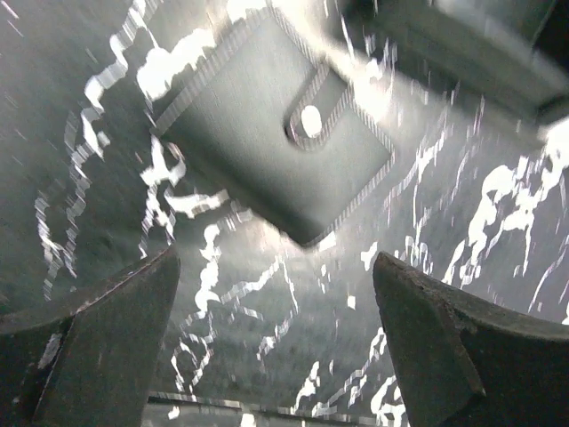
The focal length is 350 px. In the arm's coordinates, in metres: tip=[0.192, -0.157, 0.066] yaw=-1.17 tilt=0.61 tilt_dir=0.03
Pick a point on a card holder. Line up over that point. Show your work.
Card holder: pixel (265, 119)
Going straight down, the gripper lands at: (252, 222)
Gap right in the image ≈ 0.008 m
Gap up in the image ≈ 0.056 m
Image right, in the arm's axes = (cos(yaw), sin(yaw)) = (cos(-1.17), sin(-1.17)) = (0.390, -0.921)
Image up, in the arm's axes = (-sin(yaw), cos(yaw)) = (0.921, 0.390)
Move = gap right · image right + gap up · image up = 0.008 · (0.390, -0.921) + 0.056 · (0.921, 0.390) = (0.055, 0.014) m
New position = tip + move = (0.192, -0.157) + (0.055, 0.014) = (0.247, -0.143) m
Distance to move = √(0.055² + 0.014²) = 0.057 m
Already lined up (within 0.02 m)? 0.057 ≥ 0.02, so no
